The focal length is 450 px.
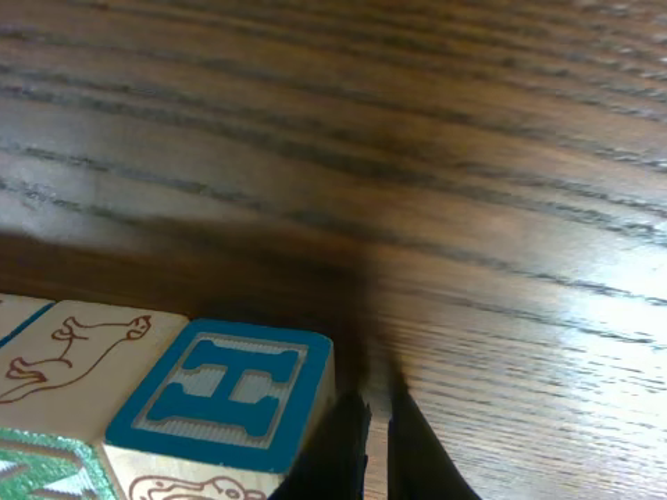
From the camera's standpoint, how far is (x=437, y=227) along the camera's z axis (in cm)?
7.3

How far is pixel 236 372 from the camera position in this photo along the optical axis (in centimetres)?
8.2

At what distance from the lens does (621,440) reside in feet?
0.29

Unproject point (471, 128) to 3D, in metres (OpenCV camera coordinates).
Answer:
(0.020, -0.018, 0.064)

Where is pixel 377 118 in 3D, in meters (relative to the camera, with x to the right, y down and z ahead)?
(0.007, -0.020, 0.067)

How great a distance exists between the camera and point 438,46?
0.196ft

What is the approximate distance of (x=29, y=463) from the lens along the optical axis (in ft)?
0.26

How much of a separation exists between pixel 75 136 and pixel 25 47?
0.56 inches

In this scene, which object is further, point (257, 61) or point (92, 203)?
point (92, 203)

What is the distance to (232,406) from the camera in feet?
0.25

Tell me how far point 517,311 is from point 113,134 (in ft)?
0.25

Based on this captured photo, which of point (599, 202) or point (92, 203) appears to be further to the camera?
point (92, 203)

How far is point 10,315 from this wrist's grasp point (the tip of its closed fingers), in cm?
7.7

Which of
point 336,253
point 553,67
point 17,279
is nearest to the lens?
point 553,67

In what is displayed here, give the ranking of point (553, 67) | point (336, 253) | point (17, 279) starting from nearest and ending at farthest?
point (553, 67) → point (336, 253) → point (17, 279)

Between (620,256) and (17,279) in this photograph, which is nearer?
(620,256)

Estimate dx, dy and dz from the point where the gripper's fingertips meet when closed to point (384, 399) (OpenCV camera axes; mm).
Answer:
(3, -3, 2)

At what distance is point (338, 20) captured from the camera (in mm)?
61

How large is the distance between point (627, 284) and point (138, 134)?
0.278ft

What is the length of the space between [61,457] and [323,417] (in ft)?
0.14

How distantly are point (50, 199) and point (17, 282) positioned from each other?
0.085 feet

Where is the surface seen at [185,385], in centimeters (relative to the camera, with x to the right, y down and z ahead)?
(-2.5, 2.3, 8.0)

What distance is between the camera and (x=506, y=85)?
0.197 feet

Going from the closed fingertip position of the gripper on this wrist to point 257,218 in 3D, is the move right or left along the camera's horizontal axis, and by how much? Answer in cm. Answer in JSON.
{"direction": "left", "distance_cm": 2.1}

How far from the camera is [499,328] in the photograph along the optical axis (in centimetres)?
8.0
